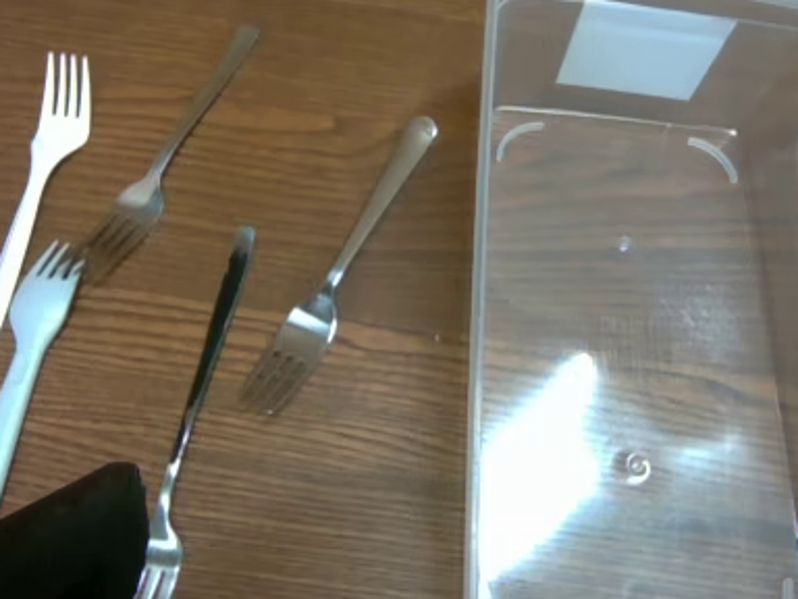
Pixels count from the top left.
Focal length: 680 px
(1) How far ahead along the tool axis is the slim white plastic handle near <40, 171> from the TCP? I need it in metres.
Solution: Approx. 0.267 metres
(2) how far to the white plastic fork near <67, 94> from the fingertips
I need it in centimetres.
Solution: Approx. 38.3 centimetres
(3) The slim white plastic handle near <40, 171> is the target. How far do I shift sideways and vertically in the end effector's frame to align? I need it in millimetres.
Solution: Left: 232 millimetres, down: 42 millimetres
